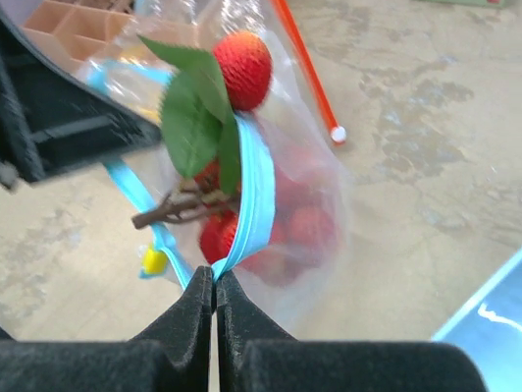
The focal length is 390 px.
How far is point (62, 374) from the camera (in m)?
0.033
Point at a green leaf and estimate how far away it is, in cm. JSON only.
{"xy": [189, 130], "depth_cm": 19.8}
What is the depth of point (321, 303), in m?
0.395
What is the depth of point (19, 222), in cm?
56.7
